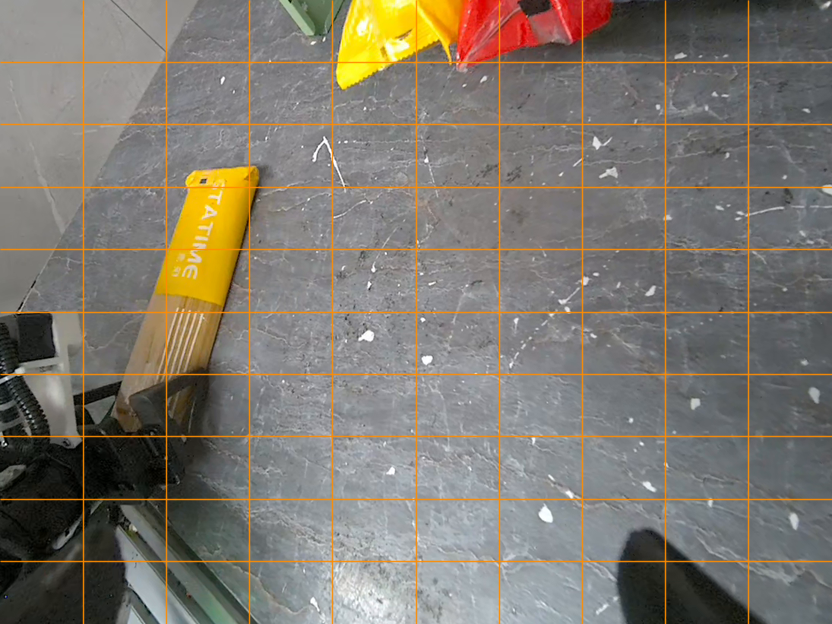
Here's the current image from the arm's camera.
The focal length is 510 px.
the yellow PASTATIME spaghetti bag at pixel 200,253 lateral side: left
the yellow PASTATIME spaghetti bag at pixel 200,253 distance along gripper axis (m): 0.36
